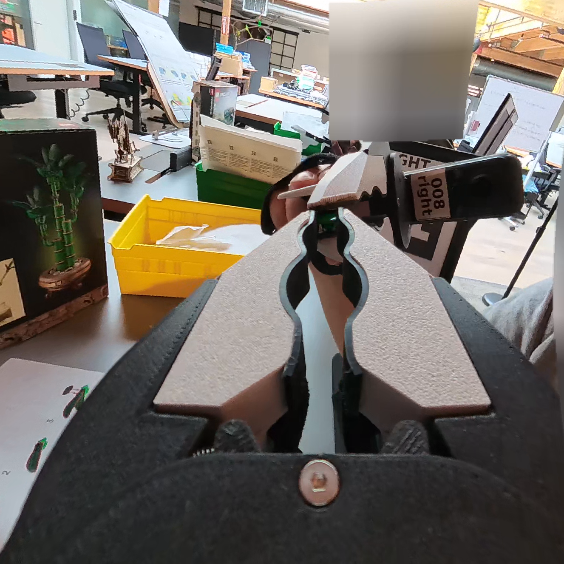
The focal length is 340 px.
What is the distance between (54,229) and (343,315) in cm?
38.1

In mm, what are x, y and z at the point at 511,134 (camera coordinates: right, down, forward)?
(2209, -1417, 2870)

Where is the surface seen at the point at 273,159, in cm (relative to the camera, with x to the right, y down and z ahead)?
(-1.4, -30.7, 82.4)

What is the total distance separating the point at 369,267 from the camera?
9.7 cm

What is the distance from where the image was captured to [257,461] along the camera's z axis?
5.7 cm

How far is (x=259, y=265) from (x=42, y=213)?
0.456 metres

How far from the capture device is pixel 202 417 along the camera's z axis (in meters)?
0.069

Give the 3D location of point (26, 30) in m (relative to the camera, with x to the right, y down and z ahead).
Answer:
(-3.639, -3.684, 5.150)

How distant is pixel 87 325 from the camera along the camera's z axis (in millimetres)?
543

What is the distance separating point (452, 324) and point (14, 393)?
50.6 centimetres

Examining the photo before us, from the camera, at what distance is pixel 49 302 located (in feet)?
1.690

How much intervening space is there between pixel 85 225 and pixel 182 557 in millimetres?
538

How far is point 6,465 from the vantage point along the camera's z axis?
381mm

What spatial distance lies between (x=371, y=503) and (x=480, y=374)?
3.4 centimetres

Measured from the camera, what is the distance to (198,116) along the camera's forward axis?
3.700 ft

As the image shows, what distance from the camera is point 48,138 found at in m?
0.422

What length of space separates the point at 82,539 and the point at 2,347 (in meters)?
0.538

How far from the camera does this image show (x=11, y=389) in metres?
0.449
